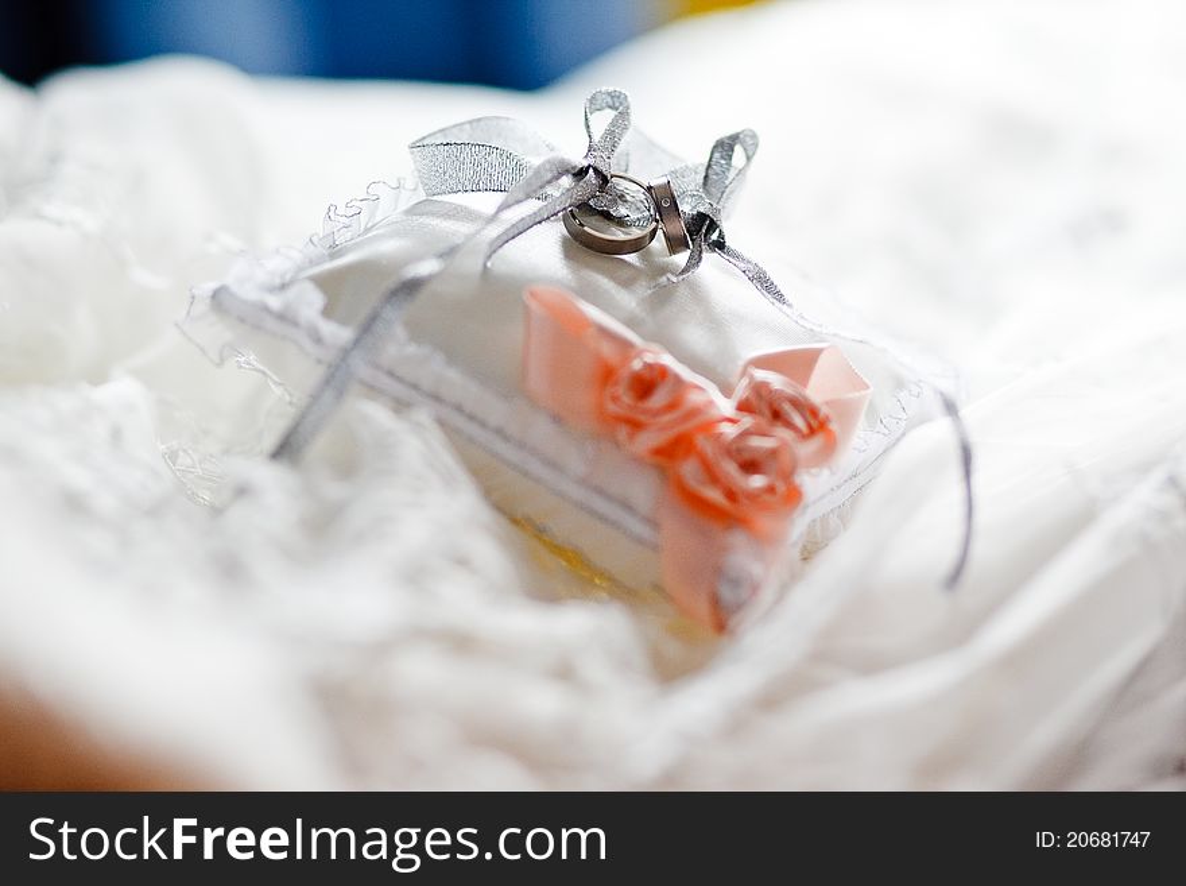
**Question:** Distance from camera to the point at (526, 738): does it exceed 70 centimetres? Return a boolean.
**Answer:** False

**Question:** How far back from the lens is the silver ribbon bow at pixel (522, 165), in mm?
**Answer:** 389

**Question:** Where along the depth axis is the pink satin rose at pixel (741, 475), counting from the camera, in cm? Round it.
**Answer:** 33

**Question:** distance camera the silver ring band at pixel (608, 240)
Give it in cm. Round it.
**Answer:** 37

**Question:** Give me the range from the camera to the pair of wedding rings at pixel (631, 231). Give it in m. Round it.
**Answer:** 0.38

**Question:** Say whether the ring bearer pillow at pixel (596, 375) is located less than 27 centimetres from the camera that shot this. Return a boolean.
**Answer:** False

